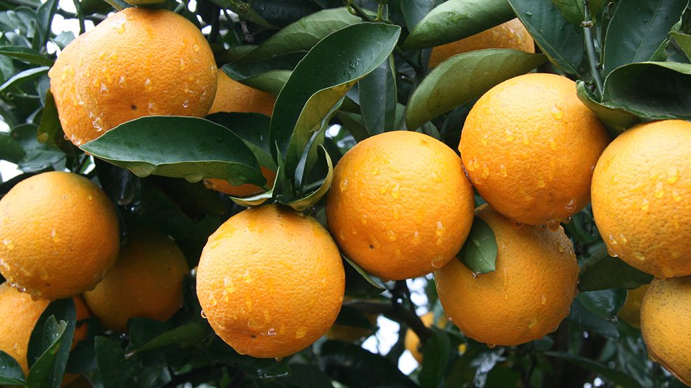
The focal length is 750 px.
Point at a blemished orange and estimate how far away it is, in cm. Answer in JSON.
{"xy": [132, 72], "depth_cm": 36.1}
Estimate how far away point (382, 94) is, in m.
0.402
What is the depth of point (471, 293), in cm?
37.2
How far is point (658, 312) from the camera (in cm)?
34.9
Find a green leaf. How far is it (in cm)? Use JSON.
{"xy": [178, 149], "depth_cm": 34.4}
